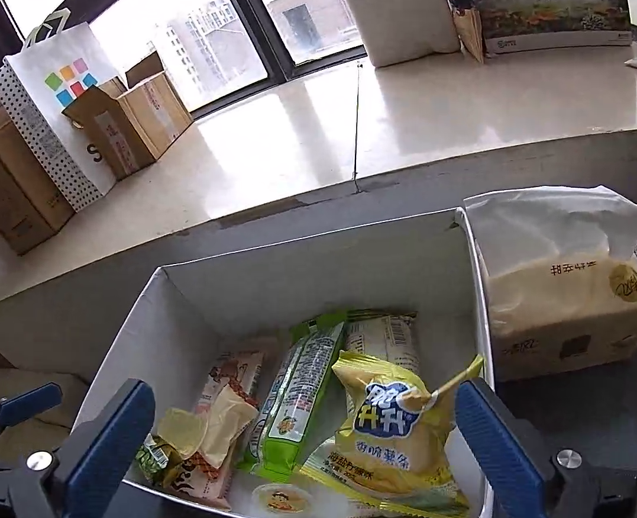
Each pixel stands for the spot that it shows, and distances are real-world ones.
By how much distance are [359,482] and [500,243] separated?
178mm

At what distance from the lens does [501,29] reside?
1.371 ft

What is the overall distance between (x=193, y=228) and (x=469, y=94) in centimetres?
34.4

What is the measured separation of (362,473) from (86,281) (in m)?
0.455

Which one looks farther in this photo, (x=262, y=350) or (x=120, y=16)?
(x=120, y=16)

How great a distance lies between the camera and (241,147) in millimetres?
497

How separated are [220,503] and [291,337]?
0.564ft

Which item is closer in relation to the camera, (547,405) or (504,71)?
(547,405)

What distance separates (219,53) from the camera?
2.483 feet

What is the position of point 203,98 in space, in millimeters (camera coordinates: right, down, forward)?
(-288, -415, 837)

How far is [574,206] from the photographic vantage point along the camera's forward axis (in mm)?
186

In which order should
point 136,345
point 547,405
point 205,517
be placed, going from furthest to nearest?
point 136,345, point 205,517, point 547,405

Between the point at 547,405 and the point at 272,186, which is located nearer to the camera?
the point at 547,405

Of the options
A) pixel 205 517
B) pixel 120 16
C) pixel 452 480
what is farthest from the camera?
pixel 120 16

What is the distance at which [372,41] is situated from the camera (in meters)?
0.534

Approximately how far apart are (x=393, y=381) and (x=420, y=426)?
0.030 metres

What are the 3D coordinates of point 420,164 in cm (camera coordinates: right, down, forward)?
(8.4, -7.9, 28.7)

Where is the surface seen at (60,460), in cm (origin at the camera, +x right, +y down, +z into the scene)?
(-5.9, 4.6, 5.8)

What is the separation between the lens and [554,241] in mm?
208

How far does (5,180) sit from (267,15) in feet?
2.232

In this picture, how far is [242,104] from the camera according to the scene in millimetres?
743

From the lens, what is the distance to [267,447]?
24.8 cm

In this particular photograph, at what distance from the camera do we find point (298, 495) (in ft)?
0.713
